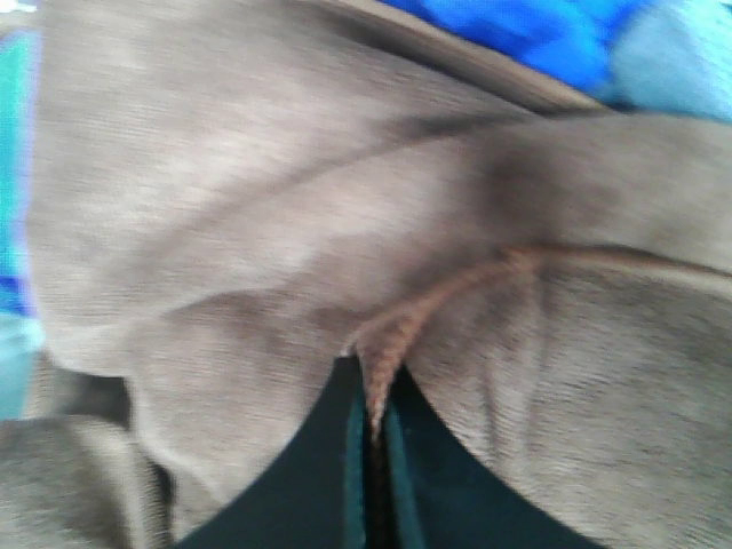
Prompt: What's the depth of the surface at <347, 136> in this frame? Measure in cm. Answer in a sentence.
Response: Seen from the camera, the surface at <347, 136> lies at a depth of 14.3 cm.

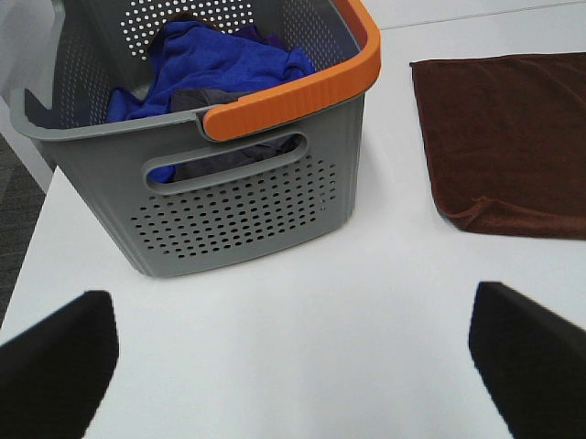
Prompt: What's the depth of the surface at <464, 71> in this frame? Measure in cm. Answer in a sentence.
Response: Seen from the camera, the surface at <464, 71> lies at a depth of 60.6 cm.

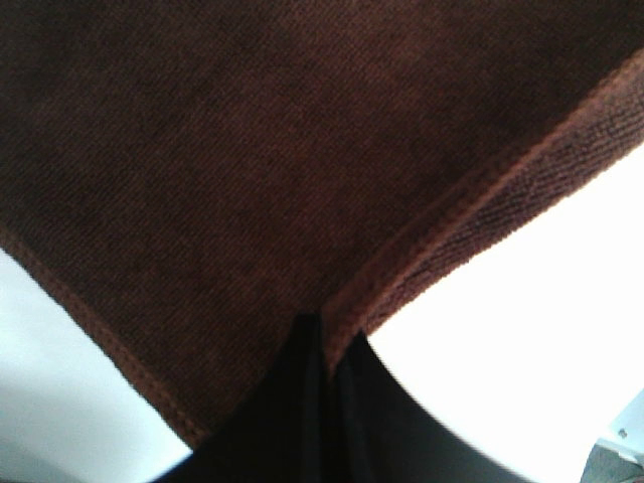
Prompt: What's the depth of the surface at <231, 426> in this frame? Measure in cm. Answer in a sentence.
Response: Seen from the camera, the surface at <231, 426> lies at a depth of 7.3 cm.

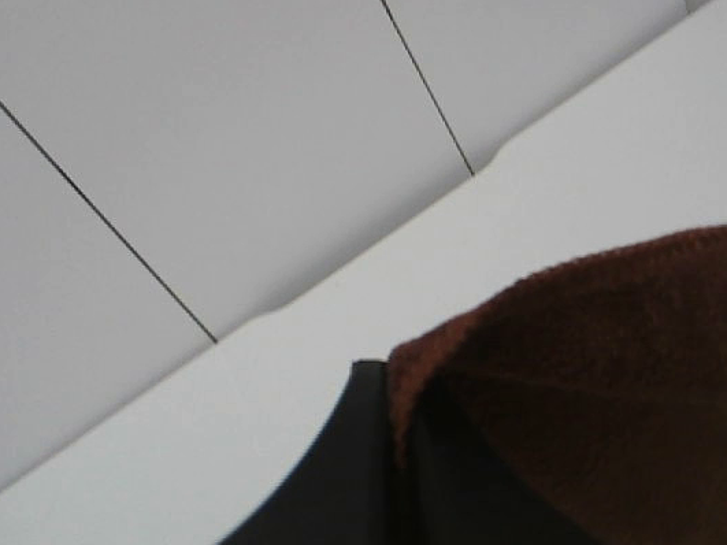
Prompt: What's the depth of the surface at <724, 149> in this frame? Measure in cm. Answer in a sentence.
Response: Seen from the camera, the surface at <724, 149> lies at a depth of 64.8 cm.

